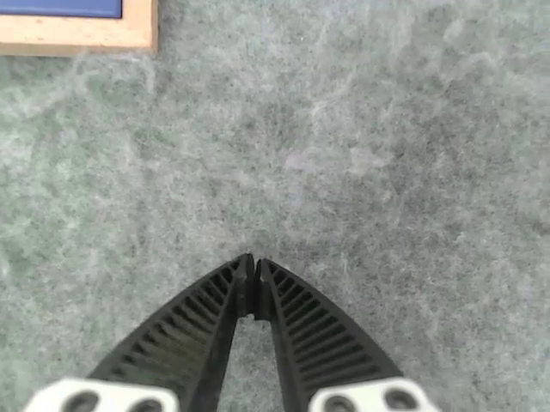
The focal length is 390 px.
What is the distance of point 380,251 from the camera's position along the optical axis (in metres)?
0.141

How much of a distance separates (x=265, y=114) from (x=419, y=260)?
0.255 ft

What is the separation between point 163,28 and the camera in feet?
0.458

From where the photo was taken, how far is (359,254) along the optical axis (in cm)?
14.0

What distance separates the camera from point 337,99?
0.474ft

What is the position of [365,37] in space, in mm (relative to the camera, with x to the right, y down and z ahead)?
(31, -64, 148)

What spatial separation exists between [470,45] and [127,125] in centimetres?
13.3

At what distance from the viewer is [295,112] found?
0.467 ft

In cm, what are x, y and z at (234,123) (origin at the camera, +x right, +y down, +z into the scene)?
(-1.8, -3.0, 13.9)

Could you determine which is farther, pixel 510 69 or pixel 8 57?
pixel 510 69

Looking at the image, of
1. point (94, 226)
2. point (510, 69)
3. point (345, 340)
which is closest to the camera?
point (345, 340)

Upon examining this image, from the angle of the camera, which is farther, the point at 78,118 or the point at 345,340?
the point at 78,118

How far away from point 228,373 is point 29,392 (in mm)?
63

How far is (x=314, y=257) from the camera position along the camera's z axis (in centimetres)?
13.8

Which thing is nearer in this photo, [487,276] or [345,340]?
[345,340]

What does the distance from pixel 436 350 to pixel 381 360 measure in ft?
0.220

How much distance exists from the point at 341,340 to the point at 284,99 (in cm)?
8.9

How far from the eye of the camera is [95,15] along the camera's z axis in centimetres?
12.8

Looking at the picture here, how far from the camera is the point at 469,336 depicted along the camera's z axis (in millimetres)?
142

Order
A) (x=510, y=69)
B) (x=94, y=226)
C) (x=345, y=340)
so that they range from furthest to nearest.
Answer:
(x=510, y=69)
(x=94, y=226)
(x=345, y=340)

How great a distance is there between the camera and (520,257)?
0.147 m

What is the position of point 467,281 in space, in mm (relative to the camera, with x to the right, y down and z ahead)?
(68, 28, 144)

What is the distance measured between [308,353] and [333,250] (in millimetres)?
56
